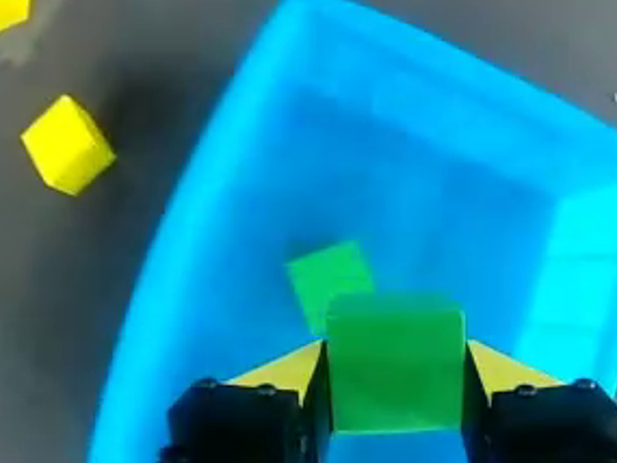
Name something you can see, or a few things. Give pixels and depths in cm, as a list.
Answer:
- green cube [395, 362]: 10.0 cm

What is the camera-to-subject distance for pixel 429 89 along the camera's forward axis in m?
0.167

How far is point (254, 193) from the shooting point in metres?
0.203

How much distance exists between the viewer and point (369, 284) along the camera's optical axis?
0.180 metres

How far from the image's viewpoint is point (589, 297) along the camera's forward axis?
15.8 cm

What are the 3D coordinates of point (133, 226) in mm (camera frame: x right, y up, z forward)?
(-84, 1, 208)

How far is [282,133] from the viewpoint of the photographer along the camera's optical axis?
0.206 metres

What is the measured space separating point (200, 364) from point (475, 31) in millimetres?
220

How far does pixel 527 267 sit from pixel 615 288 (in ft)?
0.191

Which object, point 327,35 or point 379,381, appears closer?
point 379,381

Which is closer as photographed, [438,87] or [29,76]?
[438,87]

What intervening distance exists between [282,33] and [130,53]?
0.114m

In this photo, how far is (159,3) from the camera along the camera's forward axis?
22.0 centimetres

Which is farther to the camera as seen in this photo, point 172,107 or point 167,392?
point 172,107

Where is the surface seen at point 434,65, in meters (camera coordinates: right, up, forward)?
(0.044, 0.059, 0.152)

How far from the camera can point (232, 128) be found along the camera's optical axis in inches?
5.64

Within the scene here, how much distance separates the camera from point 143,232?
0.208 metres

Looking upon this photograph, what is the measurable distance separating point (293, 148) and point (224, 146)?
0.067 m
